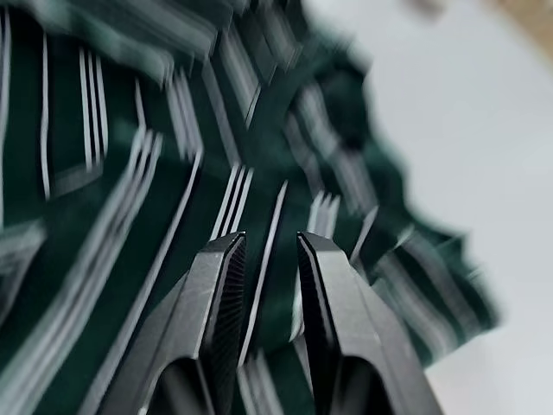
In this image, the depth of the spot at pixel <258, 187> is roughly 135mm.
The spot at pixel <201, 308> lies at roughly 61mm from the camera.
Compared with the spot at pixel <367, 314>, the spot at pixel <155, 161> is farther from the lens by 62mm.
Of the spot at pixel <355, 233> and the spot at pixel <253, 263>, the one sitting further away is the spot at pixel <355, 233>.
